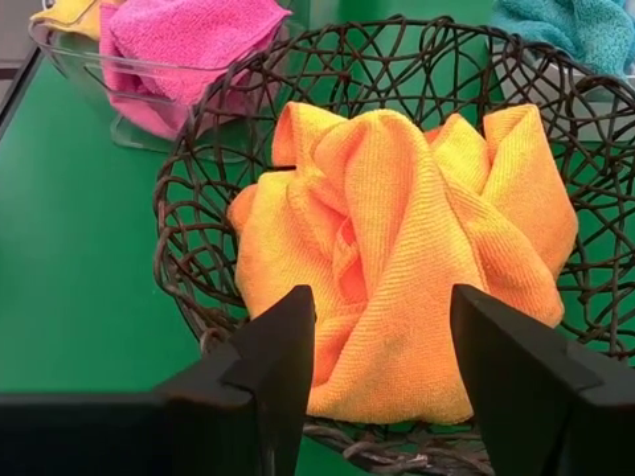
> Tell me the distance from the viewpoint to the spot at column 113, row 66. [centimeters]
31.3cm
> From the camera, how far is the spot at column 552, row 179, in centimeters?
25.2cm
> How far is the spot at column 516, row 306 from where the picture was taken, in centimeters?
22.7cm
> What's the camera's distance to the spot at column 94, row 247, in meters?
0.348m
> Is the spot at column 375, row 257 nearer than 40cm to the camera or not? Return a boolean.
true
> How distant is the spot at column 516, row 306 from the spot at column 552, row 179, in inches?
3.3in
